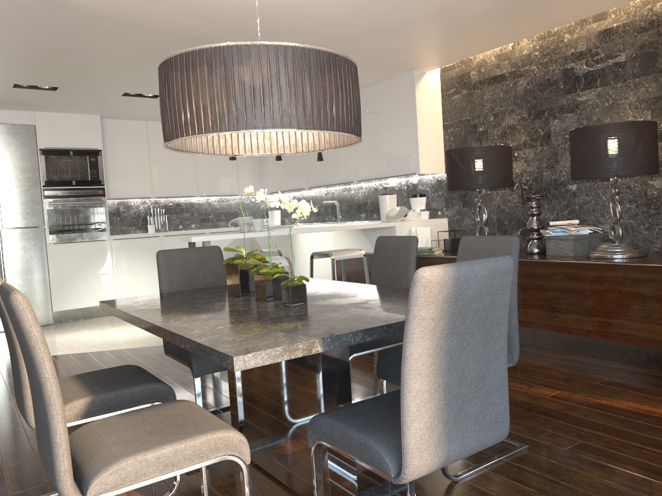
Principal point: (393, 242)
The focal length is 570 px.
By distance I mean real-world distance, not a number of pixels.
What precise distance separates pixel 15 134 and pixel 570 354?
640cm

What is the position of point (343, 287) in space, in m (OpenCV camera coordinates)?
(-0.24, 0.21, 2.68)

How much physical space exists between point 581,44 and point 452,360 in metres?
3.89

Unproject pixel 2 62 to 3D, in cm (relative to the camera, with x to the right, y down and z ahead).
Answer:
(-318, -147, 463)

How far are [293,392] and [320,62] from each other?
1253 mm

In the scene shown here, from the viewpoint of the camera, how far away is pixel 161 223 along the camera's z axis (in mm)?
7847

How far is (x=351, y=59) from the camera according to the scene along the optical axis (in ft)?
7.35

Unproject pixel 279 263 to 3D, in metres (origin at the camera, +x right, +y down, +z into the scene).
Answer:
(-0.49, 0.09, 2.45)

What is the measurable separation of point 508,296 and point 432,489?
3.46ft

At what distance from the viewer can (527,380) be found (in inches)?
140

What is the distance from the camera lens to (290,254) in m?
7.30

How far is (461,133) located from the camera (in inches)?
226

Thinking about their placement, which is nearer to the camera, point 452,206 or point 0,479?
point 0,479

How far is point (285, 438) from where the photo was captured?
2.29 m

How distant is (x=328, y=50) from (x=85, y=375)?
1.68 m

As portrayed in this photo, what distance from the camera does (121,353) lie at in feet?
16.3

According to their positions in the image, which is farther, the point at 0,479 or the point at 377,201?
the point at 377,201

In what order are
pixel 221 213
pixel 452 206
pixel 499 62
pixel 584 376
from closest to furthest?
pixel 584 376
pixel 499 62
pixel 452 206
pixel 221 213

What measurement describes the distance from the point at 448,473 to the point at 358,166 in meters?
4.71

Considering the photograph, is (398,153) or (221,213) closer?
(398,153)

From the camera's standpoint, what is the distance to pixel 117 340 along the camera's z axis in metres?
5.58

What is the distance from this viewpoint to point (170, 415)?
6.02 feet

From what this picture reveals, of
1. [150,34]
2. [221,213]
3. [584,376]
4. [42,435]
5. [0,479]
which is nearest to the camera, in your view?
[42,435]
